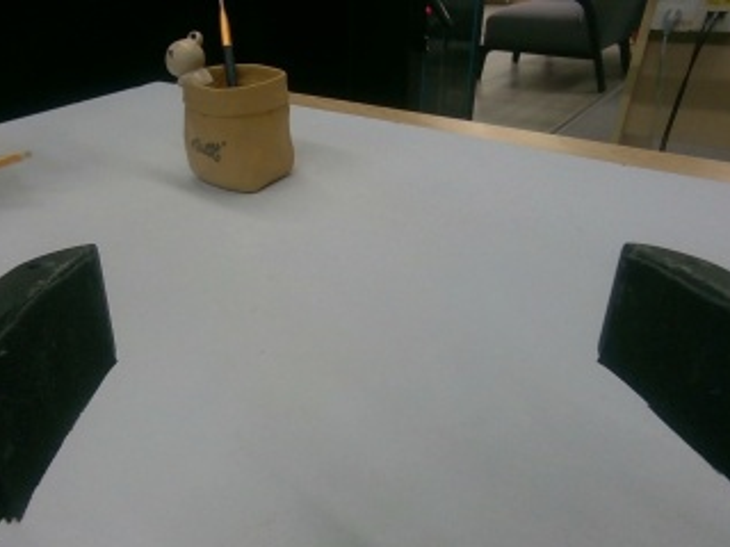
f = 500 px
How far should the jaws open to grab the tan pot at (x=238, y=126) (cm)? I'd put it at 7.8 centimeters.
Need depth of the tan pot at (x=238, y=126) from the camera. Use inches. Around 13.5 inches.
